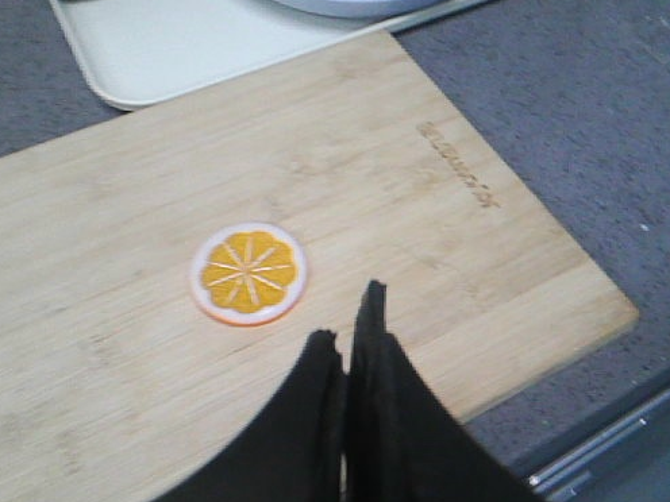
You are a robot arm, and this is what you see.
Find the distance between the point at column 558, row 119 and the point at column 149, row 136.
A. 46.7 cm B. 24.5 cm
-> B
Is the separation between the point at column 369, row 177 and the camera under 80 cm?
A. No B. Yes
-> B
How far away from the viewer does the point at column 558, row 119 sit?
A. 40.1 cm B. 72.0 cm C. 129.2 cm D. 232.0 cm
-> A
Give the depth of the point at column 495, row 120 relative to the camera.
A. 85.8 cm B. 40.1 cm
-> B
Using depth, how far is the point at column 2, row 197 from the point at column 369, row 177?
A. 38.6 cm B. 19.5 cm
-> B
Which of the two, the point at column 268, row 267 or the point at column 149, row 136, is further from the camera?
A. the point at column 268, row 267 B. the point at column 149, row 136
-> B
